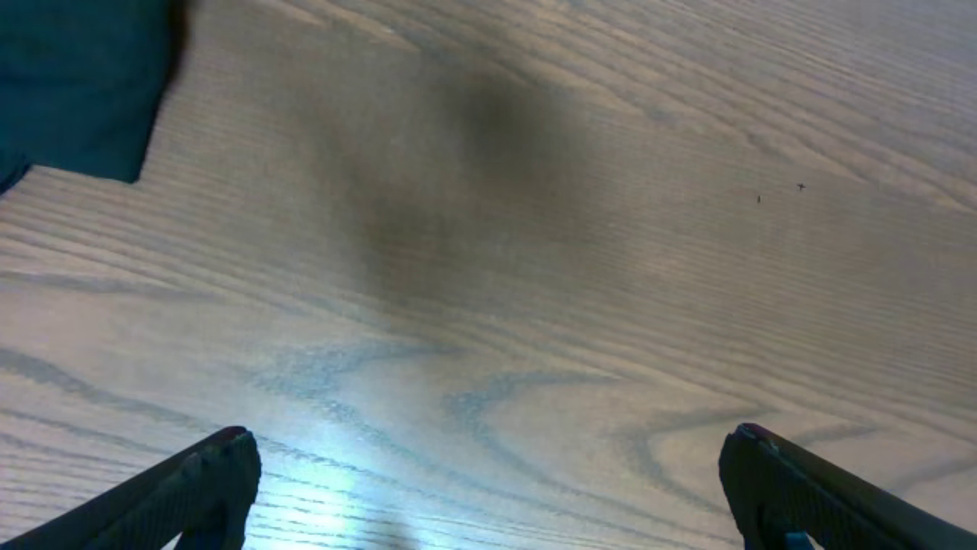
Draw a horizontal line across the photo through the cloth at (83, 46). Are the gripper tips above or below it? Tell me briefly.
The gripper tips appear below the cloth at (83, 46) in the photo.
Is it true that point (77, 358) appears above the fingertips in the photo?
Yes.
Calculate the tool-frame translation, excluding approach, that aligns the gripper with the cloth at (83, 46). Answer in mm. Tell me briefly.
Shift 213 mm to the left and 67 mm up.
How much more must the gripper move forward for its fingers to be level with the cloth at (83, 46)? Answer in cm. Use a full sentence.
The approach-axis offset between the TCP and the cloth at (83, 46) is 21.0 cm.
